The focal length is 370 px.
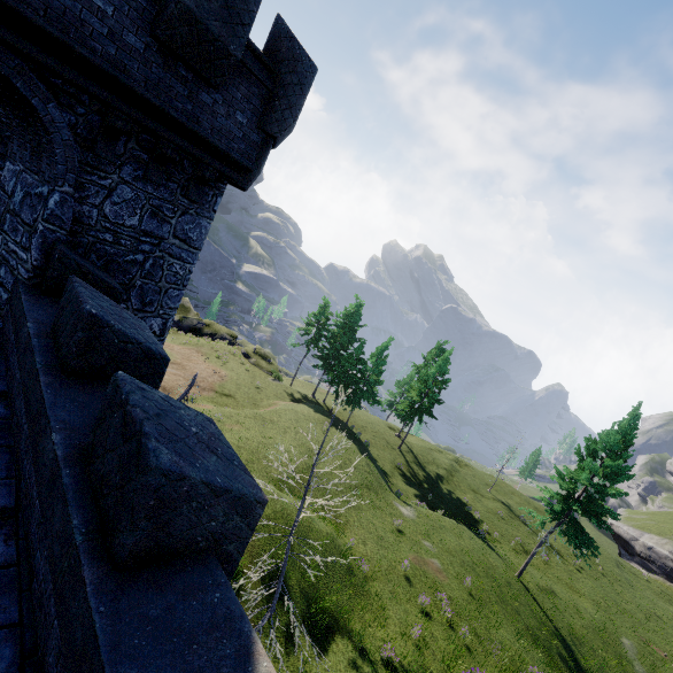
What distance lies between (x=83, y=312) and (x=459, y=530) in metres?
32.5

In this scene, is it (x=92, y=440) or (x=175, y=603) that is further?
(x=92, y=440)

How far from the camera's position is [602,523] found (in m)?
25.3

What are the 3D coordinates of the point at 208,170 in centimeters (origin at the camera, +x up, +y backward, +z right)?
(370, -807, -285)

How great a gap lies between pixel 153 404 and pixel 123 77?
5828 mm

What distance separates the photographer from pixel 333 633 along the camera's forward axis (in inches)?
601

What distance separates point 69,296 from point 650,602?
52179mm

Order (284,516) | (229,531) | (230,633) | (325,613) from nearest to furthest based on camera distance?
(230,633) < (229,531) < (325,613) < (284,516)

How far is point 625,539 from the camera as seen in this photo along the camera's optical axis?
162 feet

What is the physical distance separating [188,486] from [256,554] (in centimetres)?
1508

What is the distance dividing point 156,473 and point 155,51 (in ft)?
23.2

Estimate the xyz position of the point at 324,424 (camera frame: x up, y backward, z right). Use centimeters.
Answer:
(-811, -3422, -115)

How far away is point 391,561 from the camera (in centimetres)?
2149

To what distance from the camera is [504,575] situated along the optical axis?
2665 cm

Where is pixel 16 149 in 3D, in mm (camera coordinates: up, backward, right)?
(3607, -6961, -6179)

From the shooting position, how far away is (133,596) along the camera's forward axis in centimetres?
256

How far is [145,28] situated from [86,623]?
25.8ft

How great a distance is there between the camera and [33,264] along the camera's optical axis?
6.49 meters

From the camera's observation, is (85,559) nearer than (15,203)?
Yes

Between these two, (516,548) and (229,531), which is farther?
(516,548)

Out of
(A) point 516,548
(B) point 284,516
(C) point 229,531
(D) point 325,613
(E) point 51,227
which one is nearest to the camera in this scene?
(C) point 229,531

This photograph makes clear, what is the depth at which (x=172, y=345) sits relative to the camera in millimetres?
45324

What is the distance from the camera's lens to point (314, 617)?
1527 centimetres
